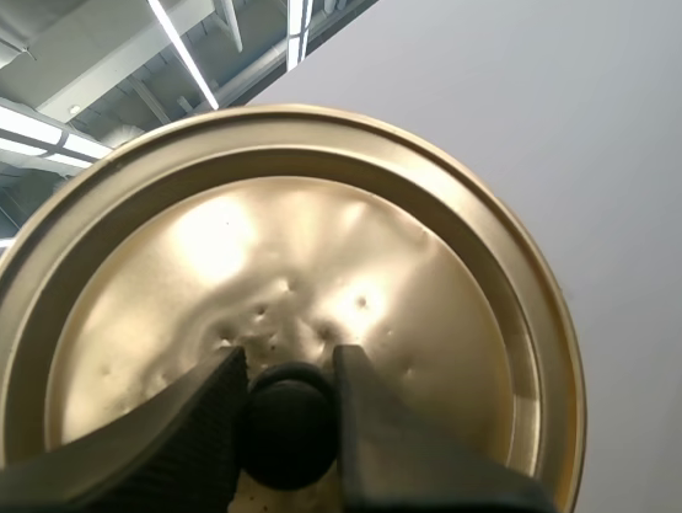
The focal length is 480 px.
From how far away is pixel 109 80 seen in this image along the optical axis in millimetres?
2585

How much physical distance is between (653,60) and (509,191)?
194mm

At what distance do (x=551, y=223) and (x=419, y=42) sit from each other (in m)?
0.213

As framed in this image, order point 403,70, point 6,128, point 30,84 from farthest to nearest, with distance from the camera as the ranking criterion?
point 30,84 → point 6,128 → point 403,70

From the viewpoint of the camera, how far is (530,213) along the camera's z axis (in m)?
0.461

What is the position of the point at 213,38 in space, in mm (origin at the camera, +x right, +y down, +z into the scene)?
(-848, -1447, 3160)

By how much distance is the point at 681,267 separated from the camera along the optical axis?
48.5 centimetres

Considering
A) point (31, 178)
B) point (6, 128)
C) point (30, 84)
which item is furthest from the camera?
point (31, 178)

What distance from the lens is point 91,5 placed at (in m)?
2.242

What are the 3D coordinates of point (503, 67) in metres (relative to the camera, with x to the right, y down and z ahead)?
(0.153, -0.179, 0.446)

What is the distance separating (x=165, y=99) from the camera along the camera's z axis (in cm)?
311.2

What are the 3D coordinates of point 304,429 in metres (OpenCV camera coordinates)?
(-0.009, 0.043, 0.118)

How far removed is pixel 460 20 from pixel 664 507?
553mm

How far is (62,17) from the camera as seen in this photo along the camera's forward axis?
6.963 ft

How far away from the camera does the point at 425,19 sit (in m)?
0.434

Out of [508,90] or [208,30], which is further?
[208,30]

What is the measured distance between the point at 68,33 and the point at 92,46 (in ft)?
0.367

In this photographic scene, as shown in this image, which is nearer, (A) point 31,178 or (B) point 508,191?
(B) point 508,191

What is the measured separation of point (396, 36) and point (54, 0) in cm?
220.9

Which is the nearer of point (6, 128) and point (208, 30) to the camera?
point (6, 128)

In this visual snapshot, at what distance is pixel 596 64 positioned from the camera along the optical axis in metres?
0.455

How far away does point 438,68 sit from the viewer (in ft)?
1.442

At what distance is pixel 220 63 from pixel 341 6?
0.932 metres
